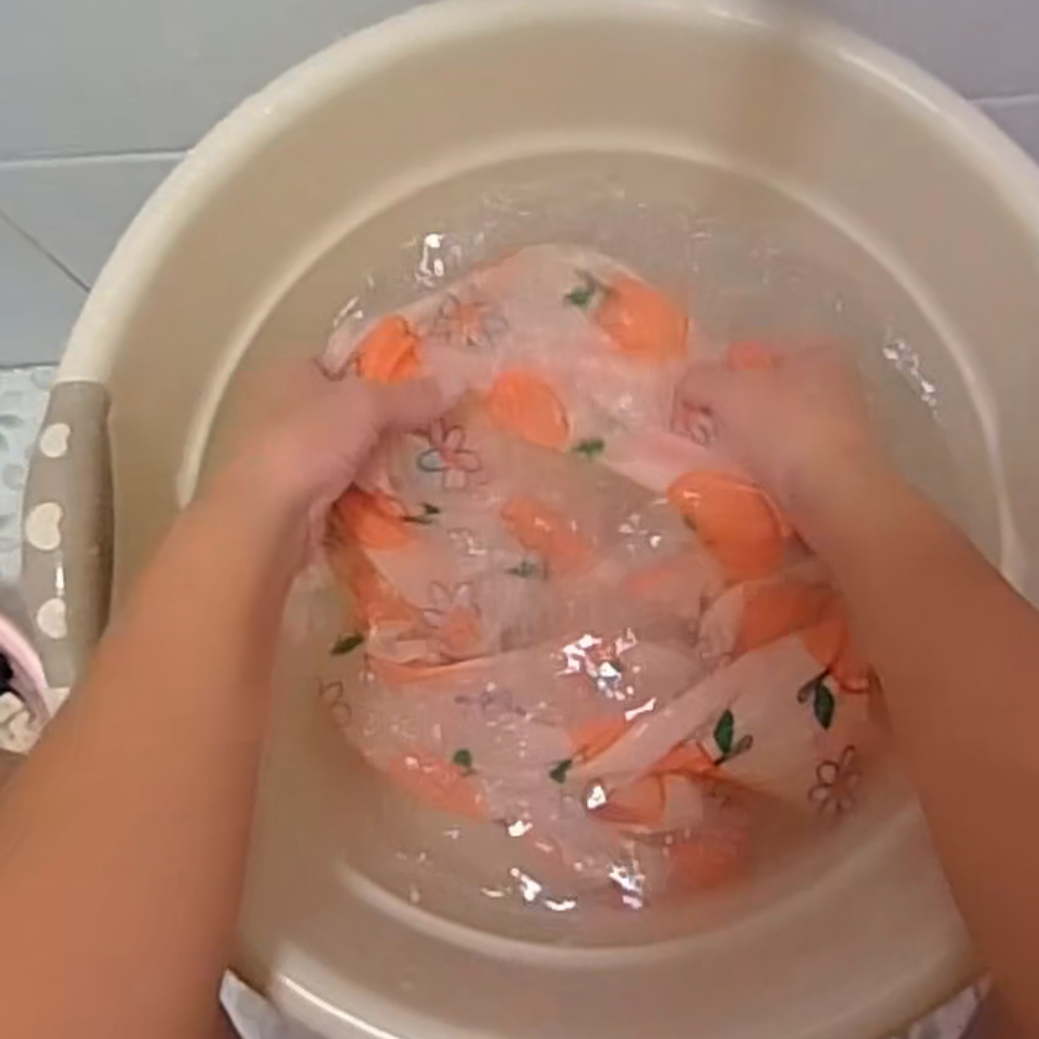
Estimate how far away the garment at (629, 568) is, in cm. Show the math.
Opposite edges: (597, 252), (597, 883)
Real size ≈ 28.3 cm
Apparent size = 883 − 252 = 631 px
Focal length ≈ 1060 px
Depth = focal length × real size ÷ apparent size = 1060 × 28.3 ÷ 631 = 47.5 cm
